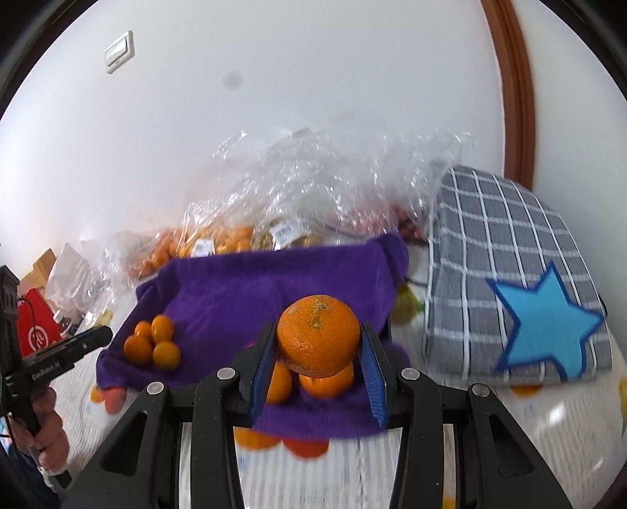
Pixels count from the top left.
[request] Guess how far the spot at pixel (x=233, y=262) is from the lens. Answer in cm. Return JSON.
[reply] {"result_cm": 33.0}
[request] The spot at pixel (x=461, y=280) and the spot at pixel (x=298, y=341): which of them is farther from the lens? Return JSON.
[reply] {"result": "spot at pixel (x=461, y=280)"}
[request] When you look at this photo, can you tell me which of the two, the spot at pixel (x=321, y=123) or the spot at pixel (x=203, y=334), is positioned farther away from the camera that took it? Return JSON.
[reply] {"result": "spot at pixel (x=321, y=123)"}
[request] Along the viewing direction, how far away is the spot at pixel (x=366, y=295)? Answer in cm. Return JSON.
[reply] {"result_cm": 26.2}
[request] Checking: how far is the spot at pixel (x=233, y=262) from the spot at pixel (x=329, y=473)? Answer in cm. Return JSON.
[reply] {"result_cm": 28.6}
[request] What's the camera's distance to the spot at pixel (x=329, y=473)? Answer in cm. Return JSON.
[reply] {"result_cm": 13.0}
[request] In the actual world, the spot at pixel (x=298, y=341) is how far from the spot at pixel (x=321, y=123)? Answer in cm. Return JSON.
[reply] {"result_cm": 40.1}
